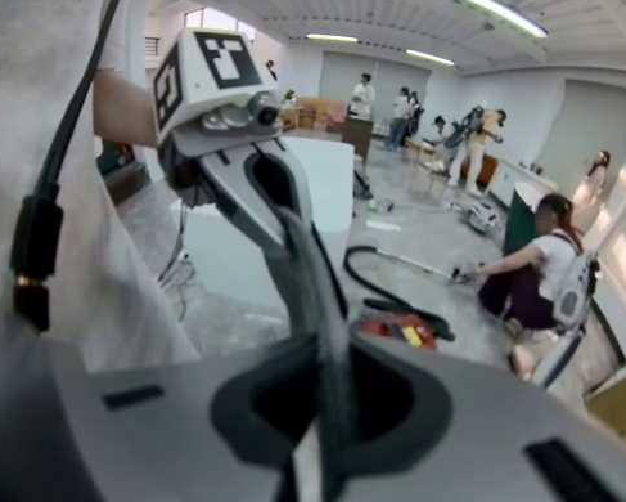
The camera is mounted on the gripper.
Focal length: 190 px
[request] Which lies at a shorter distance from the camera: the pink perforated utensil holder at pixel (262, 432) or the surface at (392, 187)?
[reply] Not found.
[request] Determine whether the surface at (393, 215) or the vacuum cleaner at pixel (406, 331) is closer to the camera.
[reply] The vacuum cleaner at pixel (406, 331).
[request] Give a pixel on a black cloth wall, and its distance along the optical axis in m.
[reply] Black cloth wall not visible.
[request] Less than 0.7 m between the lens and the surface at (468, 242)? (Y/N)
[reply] N.
